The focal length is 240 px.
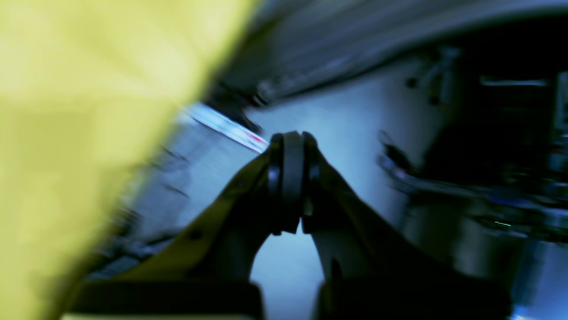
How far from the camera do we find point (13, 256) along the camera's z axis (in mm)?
112

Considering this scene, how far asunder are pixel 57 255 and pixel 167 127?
88mm

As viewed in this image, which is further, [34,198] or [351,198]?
[34,198]

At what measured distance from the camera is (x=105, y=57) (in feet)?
0.416

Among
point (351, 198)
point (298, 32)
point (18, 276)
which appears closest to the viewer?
point (351, 198)

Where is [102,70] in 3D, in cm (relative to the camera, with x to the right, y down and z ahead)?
(-9.9, -4.9, 12.7)

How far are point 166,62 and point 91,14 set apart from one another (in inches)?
1.52

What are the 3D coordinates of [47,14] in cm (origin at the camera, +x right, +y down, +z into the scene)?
(-11.3, -7.0, 11.0)

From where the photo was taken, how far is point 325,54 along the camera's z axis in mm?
217

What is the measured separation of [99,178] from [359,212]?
0.455ft

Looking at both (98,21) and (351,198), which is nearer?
(351,198)

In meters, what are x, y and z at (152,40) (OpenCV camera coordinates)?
(-0.079, -0.070, 0.138)

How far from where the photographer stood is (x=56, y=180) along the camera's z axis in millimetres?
120

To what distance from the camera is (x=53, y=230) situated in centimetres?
12.2

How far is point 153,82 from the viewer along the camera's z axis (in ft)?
0.462

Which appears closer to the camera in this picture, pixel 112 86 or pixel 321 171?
pixel 321 171

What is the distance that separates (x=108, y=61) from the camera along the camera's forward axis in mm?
128

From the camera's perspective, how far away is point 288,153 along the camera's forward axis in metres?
0.095

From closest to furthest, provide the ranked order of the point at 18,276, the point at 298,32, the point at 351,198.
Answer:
the point at 351,198, the point at 18,276, the point at 298,32

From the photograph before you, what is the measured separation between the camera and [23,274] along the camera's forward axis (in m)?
0.115

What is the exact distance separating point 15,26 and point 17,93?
30 mm

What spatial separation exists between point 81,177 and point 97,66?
0.059 metres
